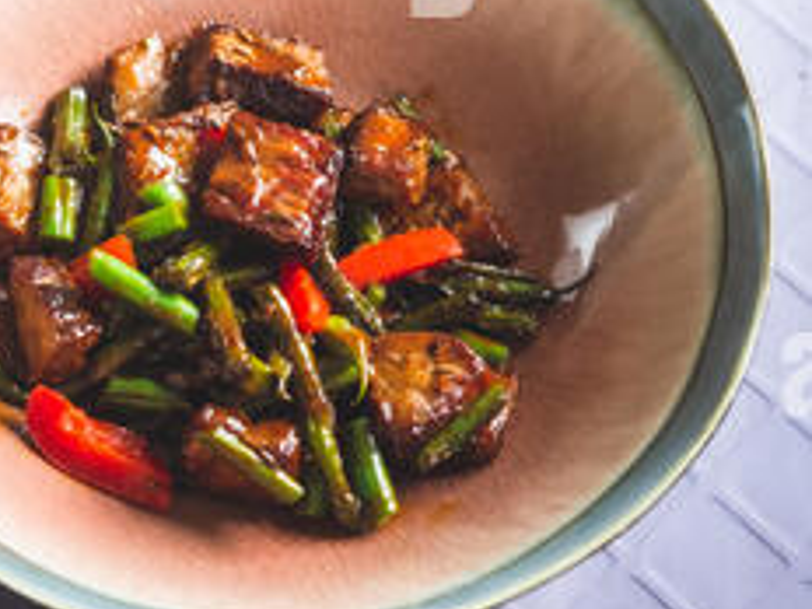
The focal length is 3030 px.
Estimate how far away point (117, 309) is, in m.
0.609
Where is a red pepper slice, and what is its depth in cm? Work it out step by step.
Position in the image: (96, 453)
Opposite edges: (29, 407), (169, 498)
Apparent span = √((169 - 29)² + (498 - 407)²) = 167 px
True span ≈ 3.3 cm
Depth = focal length · true span / apparent span = 3030 · 3.3 / 167 = 59.9 cm
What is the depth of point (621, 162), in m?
0.635
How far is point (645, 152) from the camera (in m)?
0.630
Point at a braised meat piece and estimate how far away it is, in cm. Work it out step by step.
Position in the image: (274, 183)
Opposite edges: (225, 134), (323, 232)
Apparent span = √((323 - 225)² + (232 - 134)²) = 139 px
True span ≈ 2.8 cm
Depth = focal length · true span / apparent span = 3030 · 2.8 / 139 = 61.0 cm
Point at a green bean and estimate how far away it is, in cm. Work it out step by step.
Position in the image: (313, 407)
Opposite edges: (271, 285), (355, 526)
Apparent span = √((355 - 271)² + (526 - 285)²) = 255 px
True span ≈ 5.0 cm
Depth = focal length · true span / apparent span = 3030 · 5.0 / 255 = 59.4 cm
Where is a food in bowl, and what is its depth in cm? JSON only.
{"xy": [239, 285], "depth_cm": 61.4}
